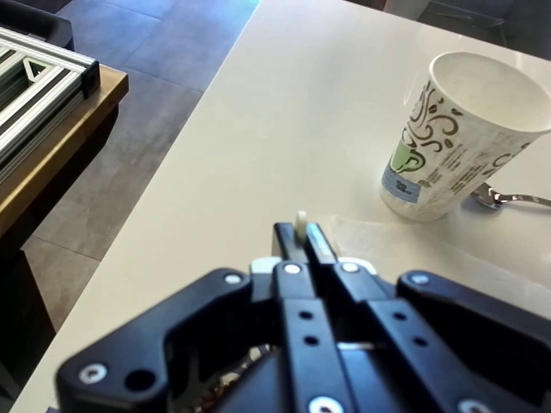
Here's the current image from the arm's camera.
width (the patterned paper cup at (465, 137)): 78 mm.
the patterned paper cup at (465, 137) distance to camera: 274 mm.
